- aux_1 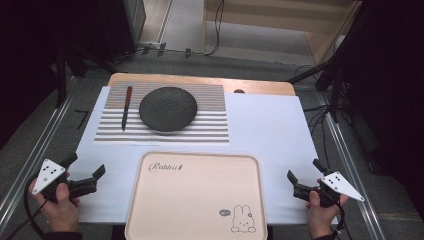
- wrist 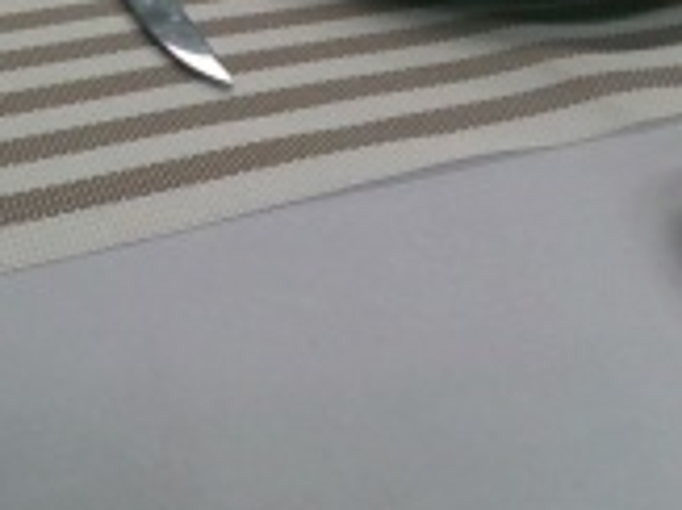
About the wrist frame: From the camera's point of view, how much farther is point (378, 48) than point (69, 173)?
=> Roughly 6.1 cm.
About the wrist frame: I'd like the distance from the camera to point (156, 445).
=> Roughly 16.7 cm.
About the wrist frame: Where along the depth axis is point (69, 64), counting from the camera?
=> Roughly 25.6 cm.
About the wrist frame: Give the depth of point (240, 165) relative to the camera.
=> Roughly 22.9 cm.
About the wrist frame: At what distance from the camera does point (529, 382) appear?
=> Roughly 18.7 cm.
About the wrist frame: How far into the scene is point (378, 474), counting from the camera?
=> Roughly 16.8 cm.
